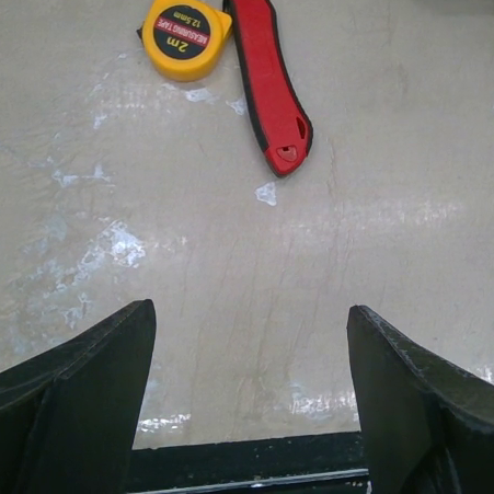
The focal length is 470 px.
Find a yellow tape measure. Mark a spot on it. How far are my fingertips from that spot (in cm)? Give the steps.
Where the fingertips would meet: pixel (250, 311), depth ≈ 14.8 cm
Yellow tape measure: pixel (185, 27), depth ≈ 33.2 cm
Forward = object depth − fingertip depth = 33.2 − 14.8 = 18.4 cm
Right of the fingertips ≈ -5.5 cm
Down from the fingertips ≈ -16.9 cm
Straight-line distance = √(forward² + right² + down²) = √(18.4² + (-5.5)² + (-16.9)²) = 25.6 cm
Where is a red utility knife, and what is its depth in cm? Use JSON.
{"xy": [283, 127], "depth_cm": 33.4}
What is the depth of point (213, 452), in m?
0.342
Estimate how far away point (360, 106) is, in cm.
36.0
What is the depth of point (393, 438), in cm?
9.2
